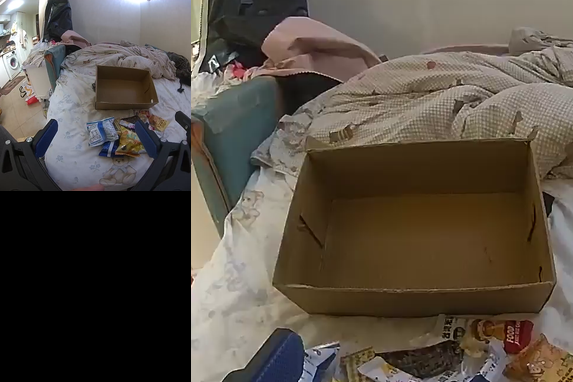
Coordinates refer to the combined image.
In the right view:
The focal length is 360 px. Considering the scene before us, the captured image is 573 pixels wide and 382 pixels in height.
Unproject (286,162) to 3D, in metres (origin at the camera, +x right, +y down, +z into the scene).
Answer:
(-0.231, -0.071, 0.858)

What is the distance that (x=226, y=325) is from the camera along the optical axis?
420 millimetres

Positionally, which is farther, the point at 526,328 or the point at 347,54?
the point at 347,54

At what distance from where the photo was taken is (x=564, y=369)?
261 millimetres

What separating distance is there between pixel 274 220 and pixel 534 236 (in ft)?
1.480

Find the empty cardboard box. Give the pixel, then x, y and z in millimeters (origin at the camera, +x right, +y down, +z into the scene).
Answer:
(414, 295), at (29, 97, 329)

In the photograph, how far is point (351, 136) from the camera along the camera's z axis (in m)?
0.850

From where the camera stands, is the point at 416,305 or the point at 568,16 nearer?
the point at 416,305

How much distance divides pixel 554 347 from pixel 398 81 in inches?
28.41

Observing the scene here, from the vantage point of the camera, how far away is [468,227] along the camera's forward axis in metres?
0.460

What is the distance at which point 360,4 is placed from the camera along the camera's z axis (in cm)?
165.1

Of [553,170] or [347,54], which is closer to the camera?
[553,170]

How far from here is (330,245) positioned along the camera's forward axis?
1.611 ft

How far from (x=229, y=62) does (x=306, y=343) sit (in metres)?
1.057

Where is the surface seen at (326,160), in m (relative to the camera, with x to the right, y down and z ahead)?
(-0.073, -0.040, 0.469)

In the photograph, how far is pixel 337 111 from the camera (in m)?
0.920

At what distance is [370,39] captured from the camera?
68.03 inches

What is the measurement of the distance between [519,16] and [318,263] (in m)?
1.707
